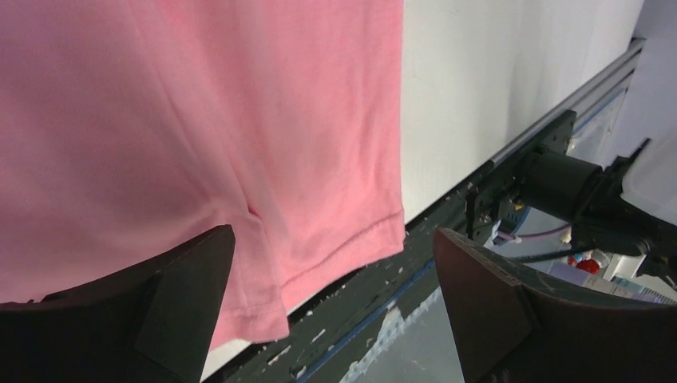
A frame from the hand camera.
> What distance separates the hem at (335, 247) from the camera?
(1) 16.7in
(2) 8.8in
(2) 8.8in
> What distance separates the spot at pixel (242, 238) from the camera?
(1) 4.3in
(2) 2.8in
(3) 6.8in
(3) 6.8in
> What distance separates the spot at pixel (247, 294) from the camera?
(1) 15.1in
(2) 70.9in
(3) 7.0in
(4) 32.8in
(3) 7.0in
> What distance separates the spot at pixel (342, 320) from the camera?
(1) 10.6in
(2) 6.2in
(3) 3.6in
(1) 10.6in
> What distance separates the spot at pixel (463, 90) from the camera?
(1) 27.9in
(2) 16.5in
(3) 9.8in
(3) 9.8in
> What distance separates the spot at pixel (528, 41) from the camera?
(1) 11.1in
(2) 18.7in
(1) 11.1in
